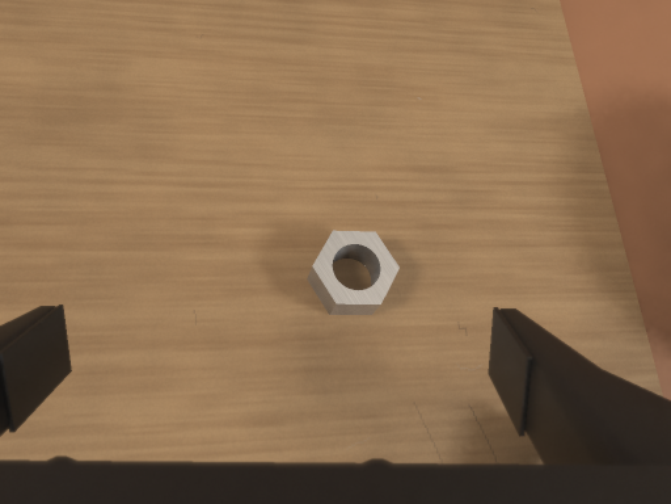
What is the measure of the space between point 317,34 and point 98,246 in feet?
0.403

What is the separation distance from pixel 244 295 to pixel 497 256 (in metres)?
0.095

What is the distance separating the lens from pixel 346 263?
215mm

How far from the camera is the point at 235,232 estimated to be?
211 mm

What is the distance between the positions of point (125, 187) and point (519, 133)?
0.156 metres

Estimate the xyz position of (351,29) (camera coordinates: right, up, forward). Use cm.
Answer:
(0.7, 9.3, 25.4)

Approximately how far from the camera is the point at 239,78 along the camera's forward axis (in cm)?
23.5

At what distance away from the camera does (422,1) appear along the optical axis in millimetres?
267

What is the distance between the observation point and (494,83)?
257 mm

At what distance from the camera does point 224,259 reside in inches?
8.16

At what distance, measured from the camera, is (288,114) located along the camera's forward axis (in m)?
0.233

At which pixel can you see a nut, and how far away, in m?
[363,253], 0.209 m

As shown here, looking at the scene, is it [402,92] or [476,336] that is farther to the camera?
[402,92]

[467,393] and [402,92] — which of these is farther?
[402,92]

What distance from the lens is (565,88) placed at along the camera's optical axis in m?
0.263

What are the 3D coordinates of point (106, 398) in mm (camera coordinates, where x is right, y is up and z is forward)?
(-70, -45, 184)

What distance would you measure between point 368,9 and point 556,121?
0.304ft

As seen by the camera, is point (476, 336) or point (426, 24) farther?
point (426, 24)
